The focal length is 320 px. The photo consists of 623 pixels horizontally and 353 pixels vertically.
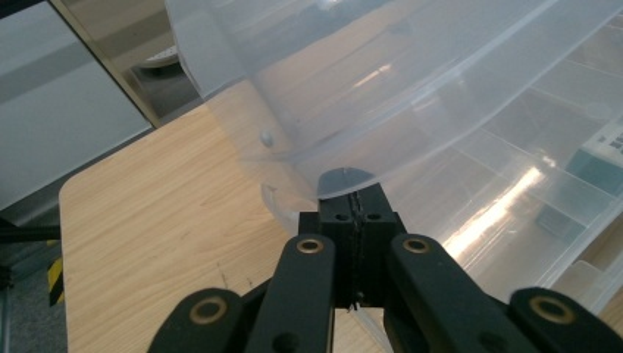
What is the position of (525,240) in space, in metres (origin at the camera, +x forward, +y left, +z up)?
(0.254, -0.173, -0.053)

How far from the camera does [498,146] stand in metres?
0.31

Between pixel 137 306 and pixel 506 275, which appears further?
pixel 137 306

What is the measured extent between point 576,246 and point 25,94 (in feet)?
4.88

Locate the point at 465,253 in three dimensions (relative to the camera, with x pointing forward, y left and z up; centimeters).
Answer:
(25.8, -12.6, -6.4)

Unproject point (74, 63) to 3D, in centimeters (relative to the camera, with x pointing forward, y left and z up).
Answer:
(110.9, 83.2, 39.1)

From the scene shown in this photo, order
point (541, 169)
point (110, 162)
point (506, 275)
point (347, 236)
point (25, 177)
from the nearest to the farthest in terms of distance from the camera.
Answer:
point (347, 236), point (506, 275), point (541, 169), point (110, 162), point (25, 177)

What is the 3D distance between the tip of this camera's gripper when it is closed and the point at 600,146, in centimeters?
18.7

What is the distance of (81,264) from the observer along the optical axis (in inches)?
13.50

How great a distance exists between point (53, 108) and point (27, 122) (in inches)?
3.96

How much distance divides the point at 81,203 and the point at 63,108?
102.4cm

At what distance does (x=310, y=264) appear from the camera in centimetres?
6.7

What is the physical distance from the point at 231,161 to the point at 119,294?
0.597 ft

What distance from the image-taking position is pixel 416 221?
0.28m

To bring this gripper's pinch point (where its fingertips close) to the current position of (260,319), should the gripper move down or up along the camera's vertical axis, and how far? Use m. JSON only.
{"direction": "down", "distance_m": 0.017}

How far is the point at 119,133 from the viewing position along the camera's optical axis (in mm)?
1327

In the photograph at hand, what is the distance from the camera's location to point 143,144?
45.2 centimetres

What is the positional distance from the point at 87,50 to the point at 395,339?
1.40 meters

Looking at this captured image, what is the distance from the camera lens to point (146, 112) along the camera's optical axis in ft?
4.39

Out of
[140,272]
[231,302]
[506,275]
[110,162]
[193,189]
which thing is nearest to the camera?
[231,302]

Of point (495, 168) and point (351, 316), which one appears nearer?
point (351, 316)

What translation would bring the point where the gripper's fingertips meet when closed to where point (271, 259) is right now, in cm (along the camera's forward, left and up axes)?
(18.7, 4.8, -7.3)

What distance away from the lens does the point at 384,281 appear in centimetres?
8.1

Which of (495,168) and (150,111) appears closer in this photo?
(495,168)

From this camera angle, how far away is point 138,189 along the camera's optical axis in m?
0.40

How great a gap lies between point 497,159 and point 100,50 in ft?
4.43

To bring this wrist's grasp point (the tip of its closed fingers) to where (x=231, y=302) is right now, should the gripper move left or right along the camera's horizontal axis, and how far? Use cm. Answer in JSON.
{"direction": "left", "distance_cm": 2.5}
